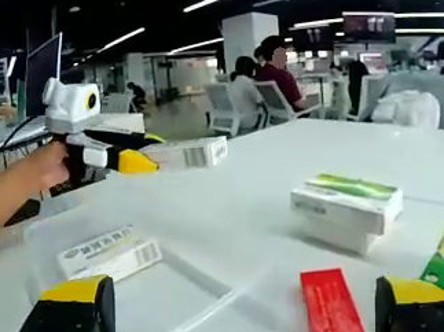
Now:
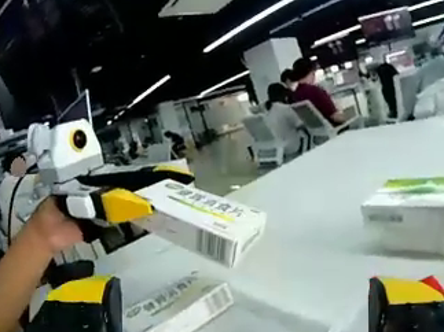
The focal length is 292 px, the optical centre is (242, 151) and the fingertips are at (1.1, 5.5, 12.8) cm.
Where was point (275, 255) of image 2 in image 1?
[203, 221]
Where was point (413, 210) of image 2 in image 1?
[336, 207]
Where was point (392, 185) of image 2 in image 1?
[323, 179]
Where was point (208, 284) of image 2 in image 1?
[140, 238]
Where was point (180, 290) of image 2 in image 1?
[115, 239]
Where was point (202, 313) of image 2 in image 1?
[132, 263]
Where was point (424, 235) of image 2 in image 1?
[343, 231]
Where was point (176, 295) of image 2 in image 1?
[111, 243]
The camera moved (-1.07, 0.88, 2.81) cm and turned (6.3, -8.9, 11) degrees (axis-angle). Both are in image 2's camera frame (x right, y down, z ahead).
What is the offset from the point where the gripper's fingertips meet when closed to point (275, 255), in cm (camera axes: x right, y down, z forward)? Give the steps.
In image 1: (203, 221)
Lens distortion: small
Without the rotation = (203, 221) rotated by (-6.3, 8.9, -11) degrees = (265, 257)
Shift in x = 265 - 275 = -10 px
Pixels from centre = 265 - 242 = 23 px
Depth = (focal length · move right - pixels from centre · move ahead) / shift = (292 · (-1.07) - 23 · 2.81) / (-10) = (-312.44 - 64.63) / (-10) = -377.07 / (-10) = 37.7 cm
Right of the camera ≈ 4.5 cm
Down from the camera ≈ 14.3 cm
Offset = (right, down, depth) - fingertips = (4.5, 14.3, 37.7) - (1.1, 5.5, 12.8) = (3.4, 8.8, 24.9) cm
Between the fingers? no
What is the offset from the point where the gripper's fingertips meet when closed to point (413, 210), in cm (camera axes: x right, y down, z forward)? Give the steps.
In image 1: (336, 207)
Lens distortion: too large to triangulate
Depth ≈ 25.6 cm
Right of the camera ≈ 17.4 cm
Down from the camera ≈ 6.1 cm
Offset = (right, down, depth) - fingertips = (17.4, 6.1, 25.6) - (1.1, 5.5, 12.8) = (16.3, 0.6, 12.8) cm
Between the fingers? no
